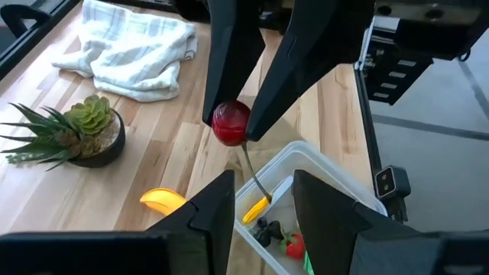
| gripper tip distance to the small red round fruit | 3.4 centimetres |
| the yellow banana lateral offset from jaws | left by 13.0 centimetres |
| gripper approach offset of the yellow banana | 20.7 centimetres |
